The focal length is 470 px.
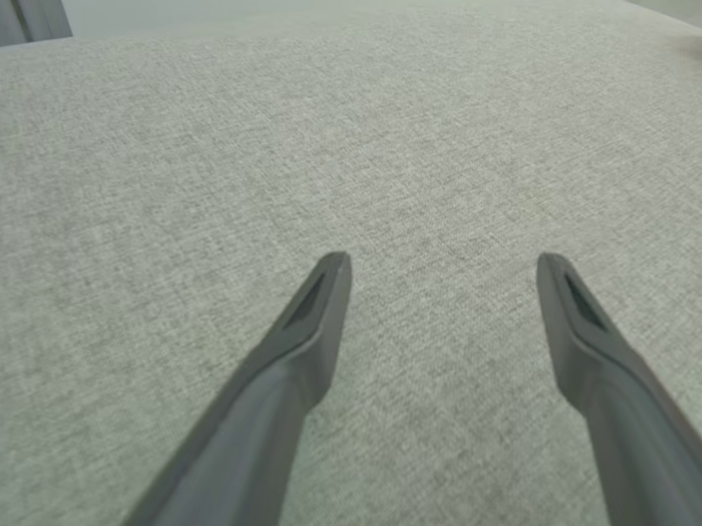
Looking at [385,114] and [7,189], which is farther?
[385,114]

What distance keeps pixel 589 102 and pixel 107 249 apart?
0.699 feet

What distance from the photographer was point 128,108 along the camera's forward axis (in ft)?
0.602

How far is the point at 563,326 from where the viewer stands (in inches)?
3.14

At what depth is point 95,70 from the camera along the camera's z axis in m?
0.206

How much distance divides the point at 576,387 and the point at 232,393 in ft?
0.187

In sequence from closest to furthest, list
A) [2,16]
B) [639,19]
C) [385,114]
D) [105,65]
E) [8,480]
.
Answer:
[8,480] → [385,114] → [105,65] → [639,19] → [2,16]

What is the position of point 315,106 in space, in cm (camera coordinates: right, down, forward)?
(-1.4, -6.4, 18.8)

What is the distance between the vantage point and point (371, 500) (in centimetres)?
9.2

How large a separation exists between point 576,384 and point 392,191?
9.3 centimetres

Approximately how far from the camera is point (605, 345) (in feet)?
0.237

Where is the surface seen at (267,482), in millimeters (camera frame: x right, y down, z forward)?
(-11, 31, 69)

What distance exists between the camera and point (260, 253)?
0.435 ft

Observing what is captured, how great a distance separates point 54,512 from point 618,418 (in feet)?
0.321

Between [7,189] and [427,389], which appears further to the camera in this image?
[7,189]

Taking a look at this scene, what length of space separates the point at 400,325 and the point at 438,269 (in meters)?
0.023

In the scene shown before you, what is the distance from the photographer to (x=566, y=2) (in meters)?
0.361

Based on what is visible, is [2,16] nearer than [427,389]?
No

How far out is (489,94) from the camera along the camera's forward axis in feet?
0.683

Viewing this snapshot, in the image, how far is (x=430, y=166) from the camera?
0.539 feet

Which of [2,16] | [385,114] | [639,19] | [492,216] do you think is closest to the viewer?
[492,216]

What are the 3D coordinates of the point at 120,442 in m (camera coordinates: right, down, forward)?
(-0.044, 0.035, 0.099)

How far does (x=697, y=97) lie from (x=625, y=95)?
0.057 meters
